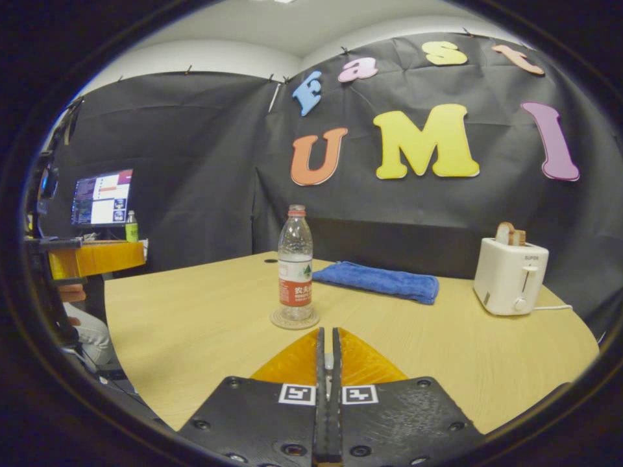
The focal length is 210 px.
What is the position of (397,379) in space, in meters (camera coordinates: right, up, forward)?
(0.038, -0.078, 0.067)

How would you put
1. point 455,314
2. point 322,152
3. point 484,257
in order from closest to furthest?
1. point 455,314
2. point 484,257
3. point 322,152

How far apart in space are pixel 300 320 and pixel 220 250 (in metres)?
0.800

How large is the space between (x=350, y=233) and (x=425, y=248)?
0.899 feet

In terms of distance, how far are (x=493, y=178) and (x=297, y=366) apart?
637 millimetres

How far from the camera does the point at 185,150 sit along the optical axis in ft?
2.929

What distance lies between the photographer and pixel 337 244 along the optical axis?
2.504 ft

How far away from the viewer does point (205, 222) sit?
0.947 meters

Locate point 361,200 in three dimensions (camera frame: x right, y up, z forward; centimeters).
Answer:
(17.3, 13.4, 70.1)

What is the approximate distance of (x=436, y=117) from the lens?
48.3cm

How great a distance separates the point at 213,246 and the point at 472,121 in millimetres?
1232

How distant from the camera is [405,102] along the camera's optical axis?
55.5cm

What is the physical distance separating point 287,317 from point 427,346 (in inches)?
9.51

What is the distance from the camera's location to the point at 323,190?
0.816 meters

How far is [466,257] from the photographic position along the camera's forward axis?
0.470 meters

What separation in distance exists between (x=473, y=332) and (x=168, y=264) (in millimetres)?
1222

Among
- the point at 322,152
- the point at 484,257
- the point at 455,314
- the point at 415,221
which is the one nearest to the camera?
the point at 455,314

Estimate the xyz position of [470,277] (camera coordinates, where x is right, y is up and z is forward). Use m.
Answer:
(0.478, -0.151, 0.473)

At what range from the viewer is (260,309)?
1.241 ft

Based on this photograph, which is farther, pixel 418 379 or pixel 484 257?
pixel 484 257

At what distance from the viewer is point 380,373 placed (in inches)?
2.95

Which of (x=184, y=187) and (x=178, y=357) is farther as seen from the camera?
(x=184, y=187)
